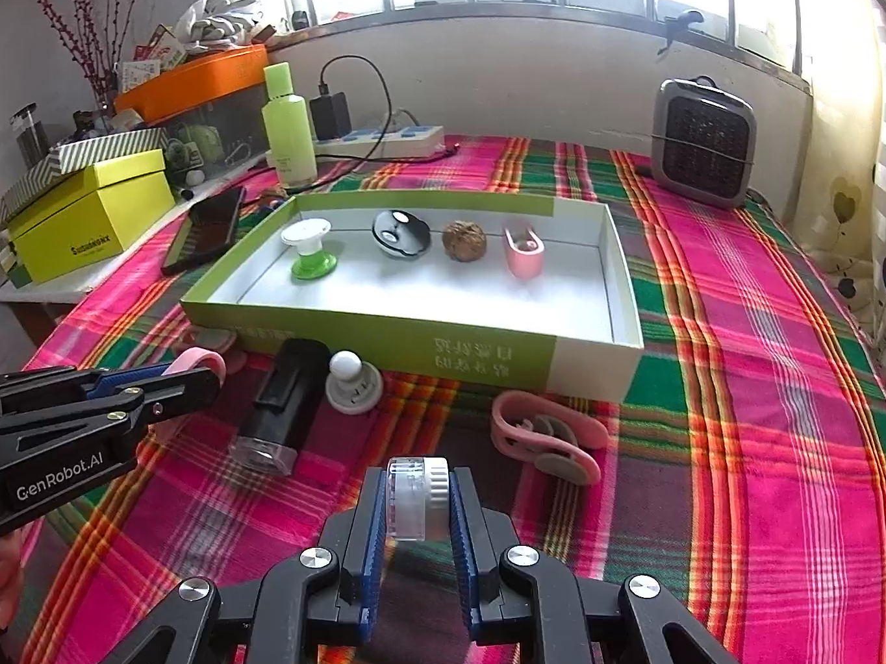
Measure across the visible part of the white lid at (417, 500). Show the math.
Actual size ≈ 2.6 cm
Endpoints: (417, 457), (417, 542)
Size in pixels = 542 - 457 = 85 px
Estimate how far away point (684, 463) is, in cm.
14.1
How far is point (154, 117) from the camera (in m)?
0.45
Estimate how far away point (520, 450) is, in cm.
15.3
